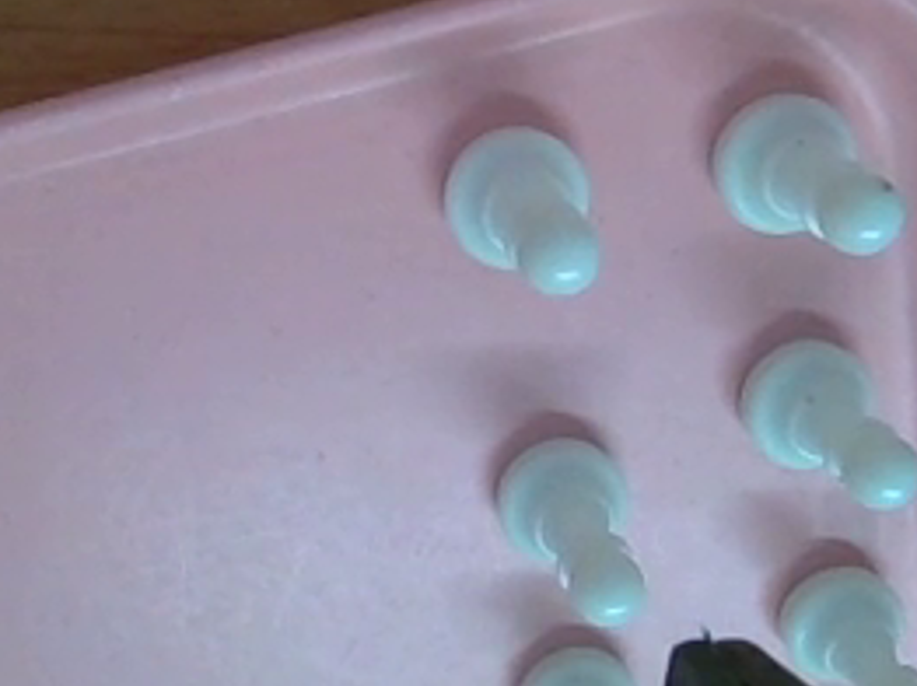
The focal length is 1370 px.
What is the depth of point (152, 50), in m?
0.15
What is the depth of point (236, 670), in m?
0.17
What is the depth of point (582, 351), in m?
0.16
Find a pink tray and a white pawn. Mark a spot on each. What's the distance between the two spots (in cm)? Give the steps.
Pink tray: pixel (134, 390), depth ≈ 15.8 cm
White pawn: pixel (789, 169), depth ≈ 14.7 cm
Gap in the image plane ≈ 7.6 cm
Depth gap = 15.8 - 14.7 = 1.1 cm
Straight-line distance = sqrt(gap in the image plane^2 + depth gap^2) = sqrt(7.6^2 + 1.1^2) = 7.7 cm
